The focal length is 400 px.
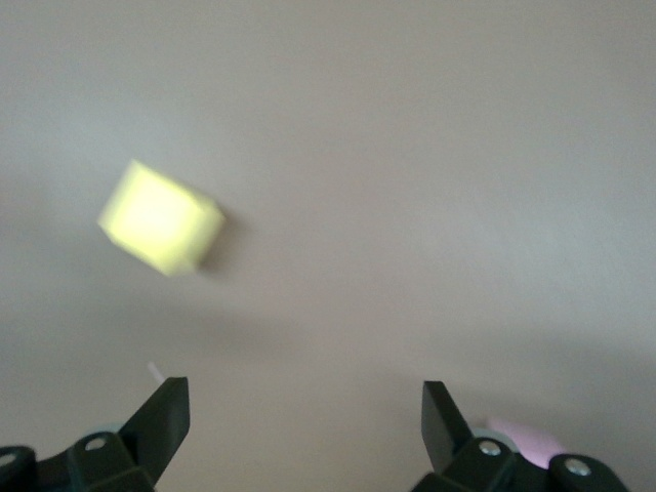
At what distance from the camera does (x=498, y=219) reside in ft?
1.262

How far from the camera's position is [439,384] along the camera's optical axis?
144mm

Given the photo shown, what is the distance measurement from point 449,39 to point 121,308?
414 millimetres

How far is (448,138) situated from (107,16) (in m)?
0.355

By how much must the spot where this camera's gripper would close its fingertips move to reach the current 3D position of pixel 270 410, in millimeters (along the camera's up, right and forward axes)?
(-95, -50, 225)

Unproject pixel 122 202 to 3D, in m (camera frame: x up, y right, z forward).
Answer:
(0.040, -0.173, 0.327)

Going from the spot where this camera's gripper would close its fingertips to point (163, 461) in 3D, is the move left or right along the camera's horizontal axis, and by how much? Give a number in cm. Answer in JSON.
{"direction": "left", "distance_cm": 4.4}

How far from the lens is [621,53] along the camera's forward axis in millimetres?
378

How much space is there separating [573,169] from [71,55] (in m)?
0.504

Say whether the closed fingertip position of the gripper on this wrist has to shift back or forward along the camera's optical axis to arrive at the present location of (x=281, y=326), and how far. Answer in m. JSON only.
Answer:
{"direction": "forward", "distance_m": 0.223}

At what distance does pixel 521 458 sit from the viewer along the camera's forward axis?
0.349 ft

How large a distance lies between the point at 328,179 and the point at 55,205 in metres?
0.272

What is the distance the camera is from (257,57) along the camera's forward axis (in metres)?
0.384

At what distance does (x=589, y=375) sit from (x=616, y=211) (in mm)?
162

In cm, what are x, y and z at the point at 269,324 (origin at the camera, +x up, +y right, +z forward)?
(-7.2, -6.1, 38.8)

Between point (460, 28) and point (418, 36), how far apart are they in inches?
1.62

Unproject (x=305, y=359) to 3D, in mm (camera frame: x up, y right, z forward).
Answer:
(-106, -25, 388)

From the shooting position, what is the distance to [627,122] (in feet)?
1.244

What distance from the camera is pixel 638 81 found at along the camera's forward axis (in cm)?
37.8

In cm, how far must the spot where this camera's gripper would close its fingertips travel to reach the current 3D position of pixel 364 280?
22.8

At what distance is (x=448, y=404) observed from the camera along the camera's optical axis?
13.1cm

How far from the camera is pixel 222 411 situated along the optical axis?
389mm
